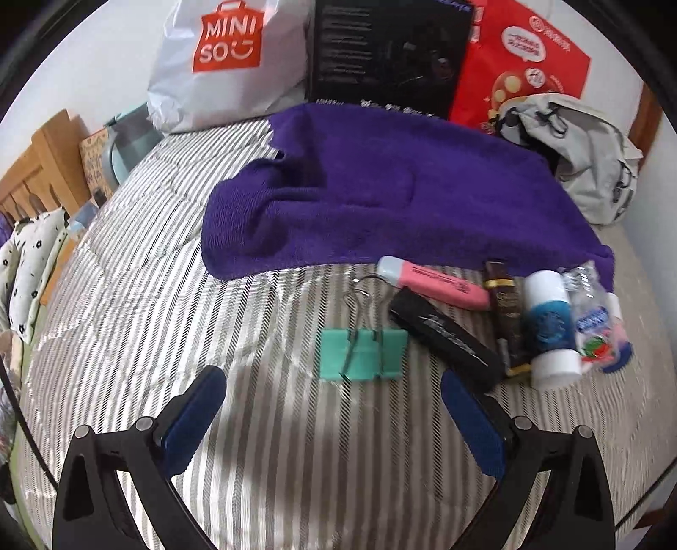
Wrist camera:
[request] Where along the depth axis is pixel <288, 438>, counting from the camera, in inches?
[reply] 4.3 inches
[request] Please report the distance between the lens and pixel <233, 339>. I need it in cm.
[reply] 13.4 centimetres
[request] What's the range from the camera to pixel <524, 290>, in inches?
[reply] 5.9 inches
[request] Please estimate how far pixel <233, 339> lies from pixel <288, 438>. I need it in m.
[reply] 0.061 metres
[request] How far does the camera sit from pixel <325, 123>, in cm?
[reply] 24.6 centimetres
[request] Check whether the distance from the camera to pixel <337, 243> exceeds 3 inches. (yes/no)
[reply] Yes
